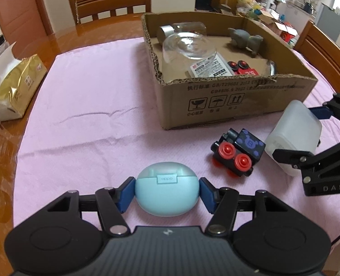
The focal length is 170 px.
**Which of pixel (172,100) and pixel (188,45) is at the front, depth-wise? Answer in a sentence.**
In the depth comparison of pixel (172,100) and pixel (188,45), the closer one is pixel (188,45).

**Which of the light blue earbud case located at (167,198) and pixel (197,21) is at the front, depth-wise? Answer in a sentence.**
In the depth comparison of the light blue earbud case located at (167,198) and pixel (197,21), the closer one is the light blue earbud case located at (167,198).

**Which of pixel (306,90) and pixel (52,21) is at the front, depth-wise? Answer in a sentence.**
In the depth comparison of pixel (306,90) and pixel (52,21), the closer one is pixel (306,90).

**Determine the distance from pixel (52,21) to the light blue earbud case located at (167,198). (in millimetres) Answer in a sentence.**
From pixel (52,21) to the light blue earbud case located at (167,198) it is 2352mm.

**Can you tell how far pixel (210,174) is from the camera, in millimetres? Answer in a sentence.**
In this image, the depth of pixel (210,174) is roughly 178mm.

**what is distance of pixel (107,171) to the camera
(in millimetres) Answer in a sentence.**
The distance between the lens and pixel (107,171) is 176mm.

**What is the Euclidean distance between pixel (172,100) and pixel (210,174), in millimetres? Answer in a sentence.**
The vector from pixel (172,100) to pixel (210,174) has a length of 90mm.

